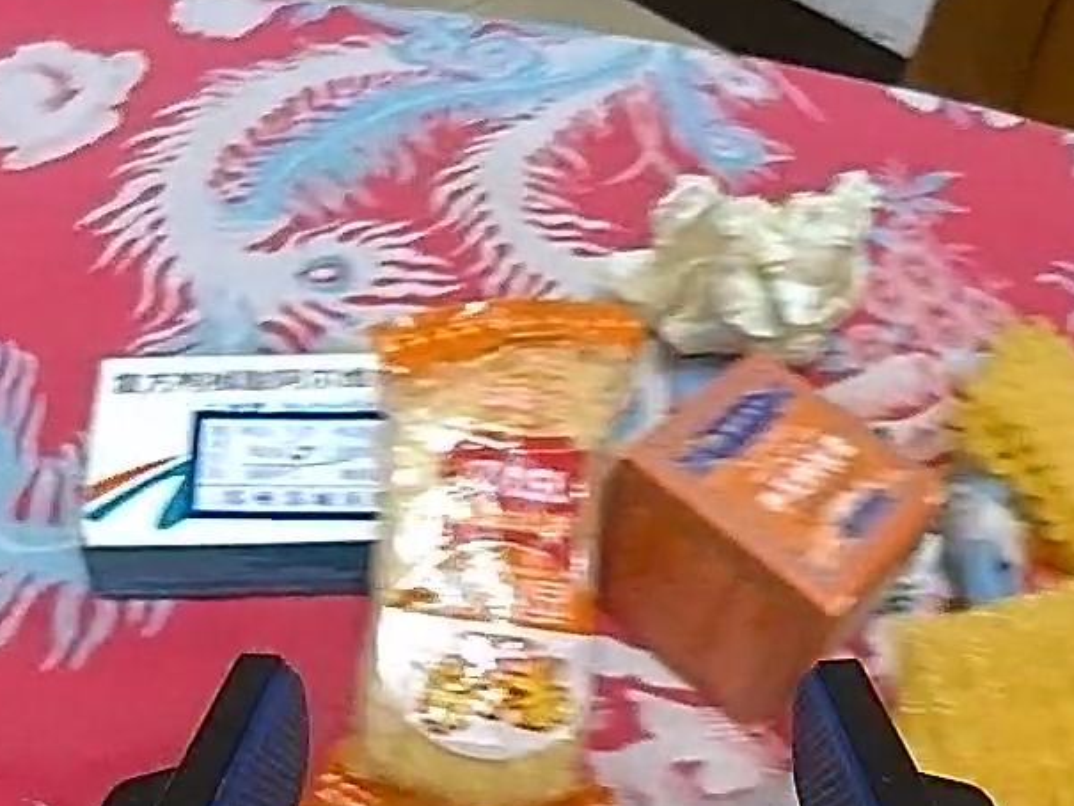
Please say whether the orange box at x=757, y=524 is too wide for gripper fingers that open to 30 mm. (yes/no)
yes
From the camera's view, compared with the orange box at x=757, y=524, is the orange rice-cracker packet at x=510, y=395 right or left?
left
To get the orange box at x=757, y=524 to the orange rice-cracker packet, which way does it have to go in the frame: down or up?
up
